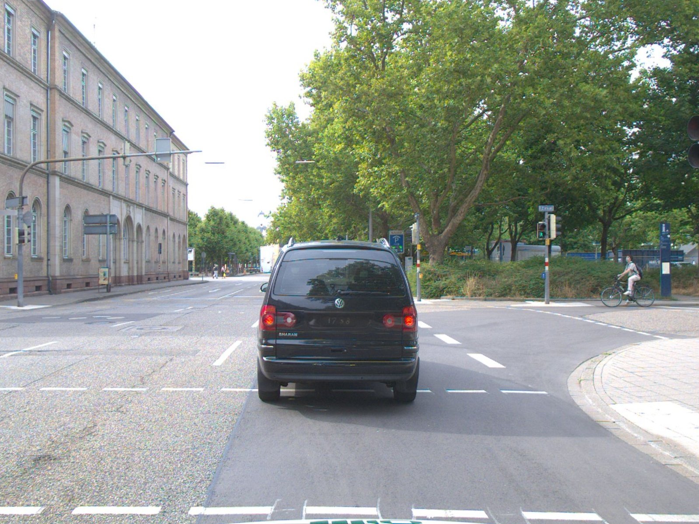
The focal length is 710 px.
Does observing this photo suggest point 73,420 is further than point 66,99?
No

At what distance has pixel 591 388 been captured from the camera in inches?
345

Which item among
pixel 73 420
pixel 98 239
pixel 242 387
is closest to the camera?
pixel 73 420

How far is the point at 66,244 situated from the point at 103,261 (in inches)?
250

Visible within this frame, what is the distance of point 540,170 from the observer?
127ft

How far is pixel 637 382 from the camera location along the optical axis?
899cm

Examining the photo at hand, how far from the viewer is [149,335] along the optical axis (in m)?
14.2

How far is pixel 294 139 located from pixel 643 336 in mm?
38016

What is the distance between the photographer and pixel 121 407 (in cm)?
718

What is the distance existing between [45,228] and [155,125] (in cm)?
2686

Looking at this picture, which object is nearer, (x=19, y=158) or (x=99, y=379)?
(x=99, y=379)

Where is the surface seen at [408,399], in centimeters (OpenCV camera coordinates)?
(62, 137, 743)

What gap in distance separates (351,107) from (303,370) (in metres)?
24.1

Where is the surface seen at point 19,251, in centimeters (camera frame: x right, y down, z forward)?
(-1261, -36, 2668)

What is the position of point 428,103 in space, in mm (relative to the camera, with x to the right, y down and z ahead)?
(3176, -6026, 28310)

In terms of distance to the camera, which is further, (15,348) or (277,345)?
(15,348)

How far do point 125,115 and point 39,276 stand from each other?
18.9 meters

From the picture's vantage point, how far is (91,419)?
22.2 feet

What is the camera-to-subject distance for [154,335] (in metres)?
14.3

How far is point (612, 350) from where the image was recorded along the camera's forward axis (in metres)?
12.4

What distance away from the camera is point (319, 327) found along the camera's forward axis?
273 inches

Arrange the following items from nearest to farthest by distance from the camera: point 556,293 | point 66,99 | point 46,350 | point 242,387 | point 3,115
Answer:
point 242,387
point 46,350
point 556,293
point 3,115
point 66,99

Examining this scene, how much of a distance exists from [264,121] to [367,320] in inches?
1773
